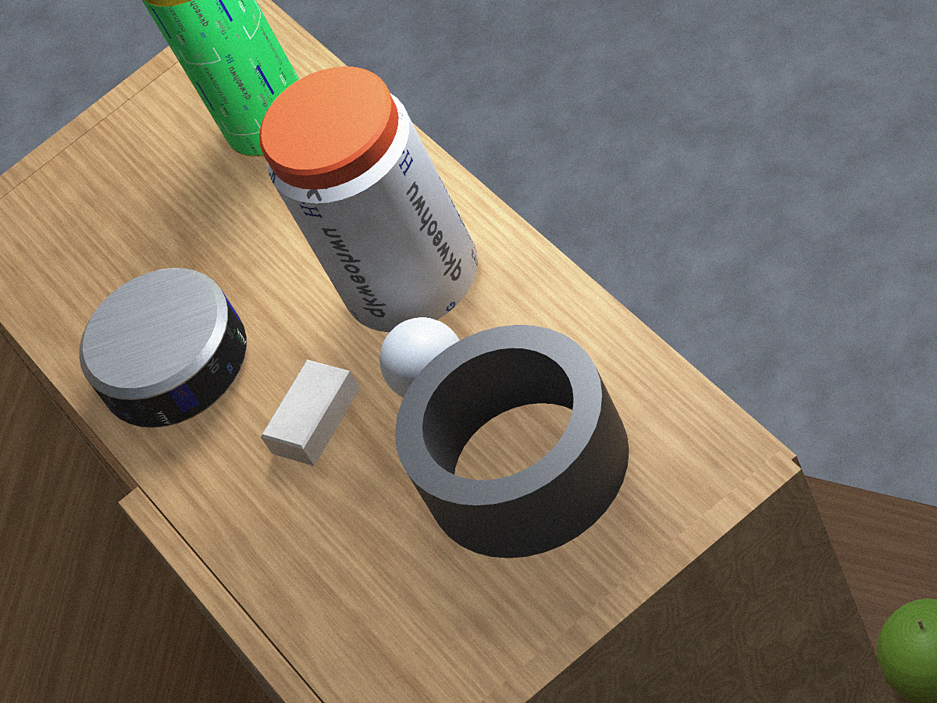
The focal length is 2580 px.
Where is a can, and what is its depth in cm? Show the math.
Position in the image: (163, 347)
Endpoints: (99, 395), (227, 299)
Size in pixels = √((227 - 99)² + (395 - 299)²) = 160 px
Real size ≈ 8.4 cm
Distance = focal length × real size / size in pixels = 2580 × 8.4 / 160 = 135.4 cm
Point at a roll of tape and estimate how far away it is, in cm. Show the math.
Position in the image: (489, 391)
Endpoints: (457, 342), (569, 540)
Size in pixels = √((569 - 457)² + (540 - 342)²) = 227 px
Real size ≈ 11.3 cm
Distance = focal length × real size / size in pixels = 2580 × 11.3 / 227 = 128.4 cm
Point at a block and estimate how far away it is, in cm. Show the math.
Position in the image: (310, 412)
Endpoints: (284, 456), (337, 367)
Size in pixels = √((337 - 284)² + (456 - 367)²) = 104 px
Real size ≈ 5.3 cm
Distance = focal length × real size / size in pixels = 2580 × 5.3 / 104 = 131.5 cm
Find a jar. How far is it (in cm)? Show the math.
Position in the image: (368, 198)
Endpoints: (303, 77), (428, 317)
Size in pixels = √((428 - 303)² + (317 - 77)²) = 271 px
Real size ≈ 14.1 cm
Distance = focal length × real size / size in pixels = 2580 × 14.1 / 271 = 134.2 cm
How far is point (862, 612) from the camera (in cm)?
189.2
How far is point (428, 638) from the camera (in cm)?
122.7
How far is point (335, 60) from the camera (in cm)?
148.2
